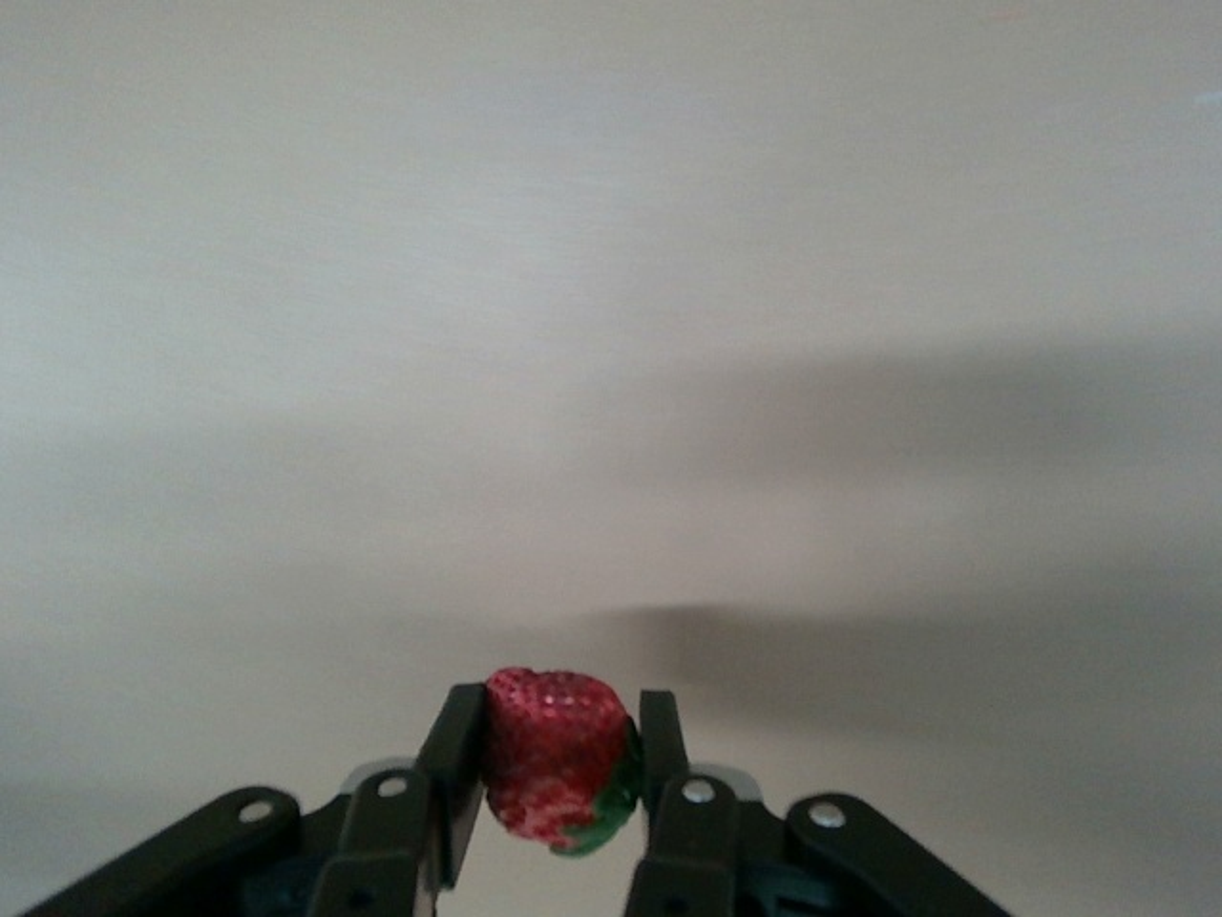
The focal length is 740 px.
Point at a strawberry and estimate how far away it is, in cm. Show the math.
Pixel: (562, 746)
Edges: (557, 852), (566, 671)
Span in the image = sqrt((566 - 557)^2 + (852 - 671)^2) = 181 px
Real span: about 3.4 cm
Depth = focal length * real span / span in the image = 740 * 3.4 / 181 = 13.9 cm
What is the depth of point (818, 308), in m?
0.19
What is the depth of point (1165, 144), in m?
0.17
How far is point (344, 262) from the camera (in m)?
0.21
